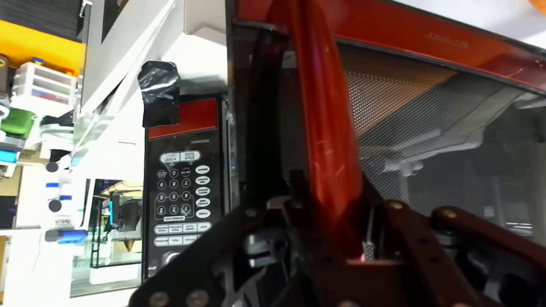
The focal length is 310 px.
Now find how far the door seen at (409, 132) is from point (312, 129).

13.4 centimetres

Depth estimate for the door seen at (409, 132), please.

25.2 centimetres

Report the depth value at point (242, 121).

18.6 centimetres

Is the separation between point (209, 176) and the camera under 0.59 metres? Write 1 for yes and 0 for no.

1

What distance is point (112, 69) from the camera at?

51.3 centimetres

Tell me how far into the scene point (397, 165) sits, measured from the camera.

24.6 centimetres

